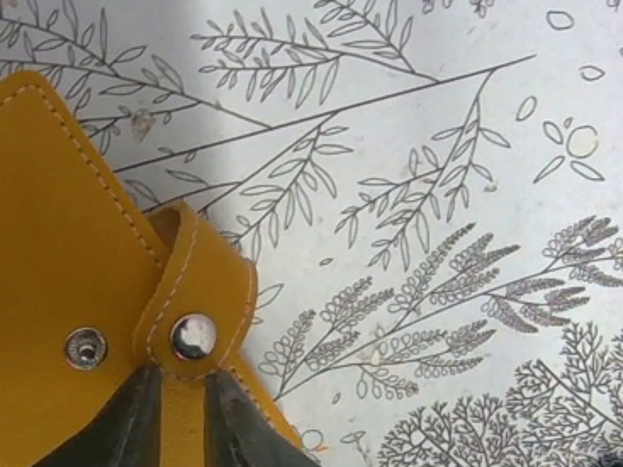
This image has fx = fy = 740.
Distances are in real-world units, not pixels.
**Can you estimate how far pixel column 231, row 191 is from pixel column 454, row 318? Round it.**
7 cm

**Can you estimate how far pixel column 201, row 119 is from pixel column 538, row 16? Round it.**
8 cm

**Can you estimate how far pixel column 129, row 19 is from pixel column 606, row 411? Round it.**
16 cm

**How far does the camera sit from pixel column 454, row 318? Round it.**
19 cm

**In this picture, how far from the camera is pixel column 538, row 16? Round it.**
18 cm

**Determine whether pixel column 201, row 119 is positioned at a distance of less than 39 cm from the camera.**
Yep

